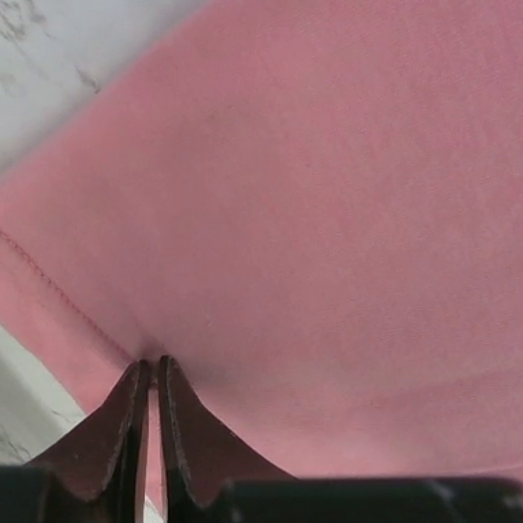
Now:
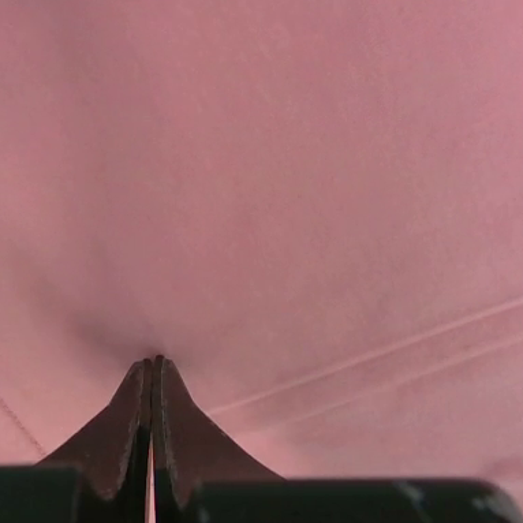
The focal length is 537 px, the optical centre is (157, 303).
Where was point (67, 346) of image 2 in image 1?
[237, 351]
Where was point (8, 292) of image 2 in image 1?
[178, 290]
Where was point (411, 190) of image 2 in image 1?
out of view
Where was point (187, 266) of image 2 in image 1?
[393, 270]
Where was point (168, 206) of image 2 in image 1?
[379, 198]
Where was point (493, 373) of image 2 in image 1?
out of view
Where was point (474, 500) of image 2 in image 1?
on the gripper
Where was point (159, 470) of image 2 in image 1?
on the gripper
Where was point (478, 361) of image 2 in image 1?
out of view
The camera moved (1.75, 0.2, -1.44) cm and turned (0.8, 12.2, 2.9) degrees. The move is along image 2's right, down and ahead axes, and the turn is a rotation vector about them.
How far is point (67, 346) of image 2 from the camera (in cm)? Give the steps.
Match in image 1: (237, 351)
Lens distortion: small
Without the rotation = (237, 351) rotated by (-0.8, -12.2, -2.9) degrees = (125, 357)
Disparity in x = 125 − 67 = 58 px
Pixels from centre = 125 − 157 = -32 px
Depth = (focal length × move right − pixels from centre × move ahead) ÷ disparity = (537 × 1.75 − (-32) × (-1.44)) ÷ 58 = (939.75 − 46.08) ÷ 58 = 893.67 ÷ 58 = 15.4 cm
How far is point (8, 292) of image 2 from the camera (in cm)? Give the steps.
Match in image 1: (178, 290)
Lens distortion: small
Without the rotation = (178, 290) rotated by (-0.8, -12.2, -2.9) degrees = (62, 299)
Disparity in x = 62 − 8 = 54 px
Pixels from centre = 62 − 157 = -95 px
Depth = (focal length × move right − pixels from centre × move ahead) ÷ disparity = (537 × 1.75 − (-95) × (-1.44)) ÷ 54 = (939.75 − 136.8) ÷ 54 = 802.95 ÷ 54 = 14.9 cm
